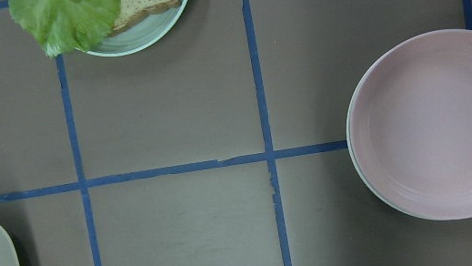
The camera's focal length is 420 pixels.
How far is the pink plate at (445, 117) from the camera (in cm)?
45.1
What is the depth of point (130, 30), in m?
0.508
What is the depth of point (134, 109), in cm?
52.3
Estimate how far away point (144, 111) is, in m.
0.521
